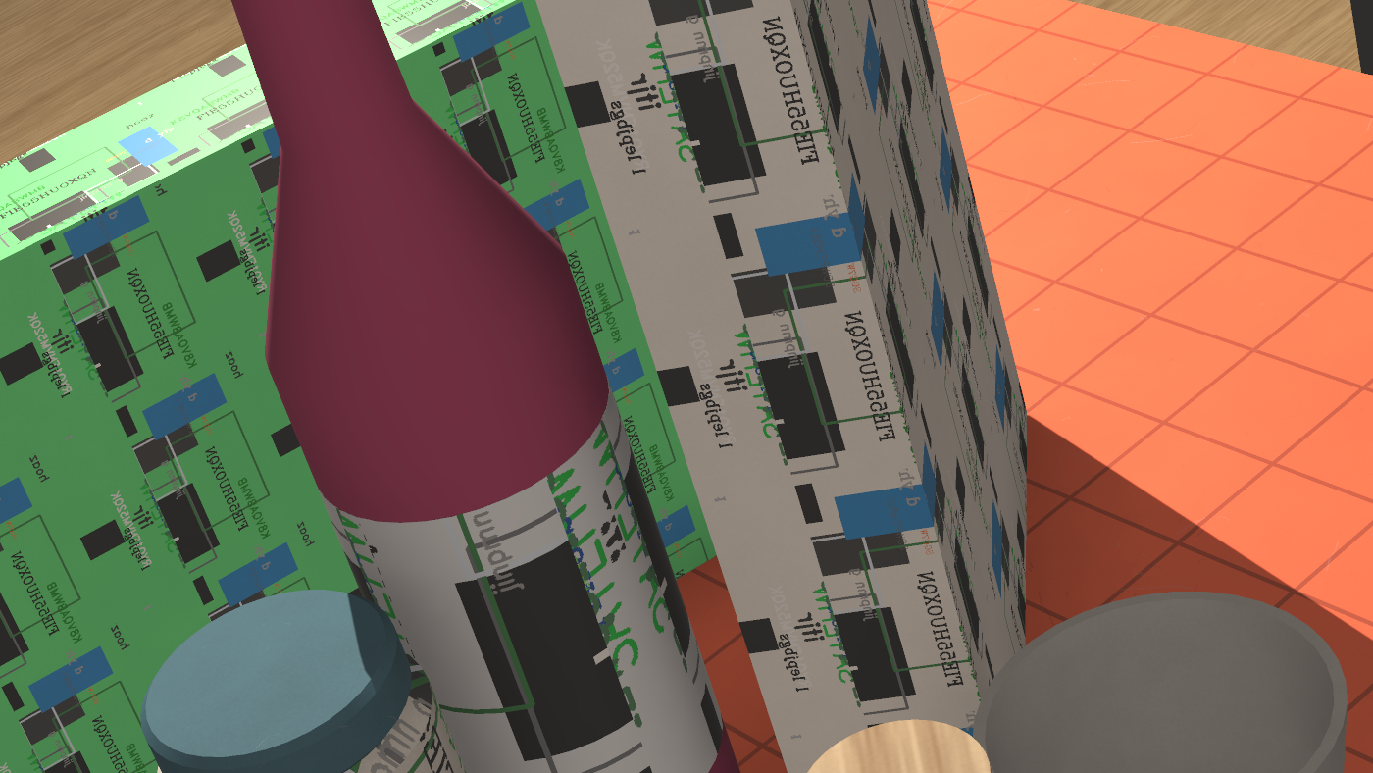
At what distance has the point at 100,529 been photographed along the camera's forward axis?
0.781m

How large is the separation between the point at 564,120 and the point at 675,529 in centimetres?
14.3

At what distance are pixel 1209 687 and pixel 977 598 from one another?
66 mm

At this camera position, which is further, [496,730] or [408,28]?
[408,28]

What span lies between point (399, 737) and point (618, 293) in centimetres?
21.0

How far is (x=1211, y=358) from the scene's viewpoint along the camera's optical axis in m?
0.912

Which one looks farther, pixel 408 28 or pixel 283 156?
pixel 408 28

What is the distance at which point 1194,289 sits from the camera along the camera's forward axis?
3.105ft

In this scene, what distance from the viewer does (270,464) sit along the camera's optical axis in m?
0.801

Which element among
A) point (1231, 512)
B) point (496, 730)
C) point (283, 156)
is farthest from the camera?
point (1231, 512)

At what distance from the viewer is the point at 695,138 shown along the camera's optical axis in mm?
636

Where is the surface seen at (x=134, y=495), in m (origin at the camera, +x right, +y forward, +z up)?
(-0.150, 0.783, -0.030)

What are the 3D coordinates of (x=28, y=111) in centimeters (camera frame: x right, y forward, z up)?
(-81.9, 359.3, 34.3)

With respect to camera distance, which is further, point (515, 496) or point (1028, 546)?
point (1028, 546)

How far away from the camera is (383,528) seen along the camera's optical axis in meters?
0.685

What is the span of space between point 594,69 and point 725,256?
0.180ft

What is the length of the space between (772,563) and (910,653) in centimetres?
4.3

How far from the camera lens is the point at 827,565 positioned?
2.300ft

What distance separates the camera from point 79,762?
31.69 inches

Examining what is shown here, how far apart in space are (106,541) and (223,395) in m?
0.051

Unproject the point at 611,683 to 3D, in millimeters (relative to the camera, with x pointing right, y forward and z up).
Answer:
(-19, 714, -73)

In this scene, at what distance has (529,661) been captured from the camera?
703 millimetres

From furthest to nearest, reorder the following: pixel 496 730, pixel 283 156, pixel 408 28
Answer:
pixel 408 28 > pixel 496 730 > pixel 283 156
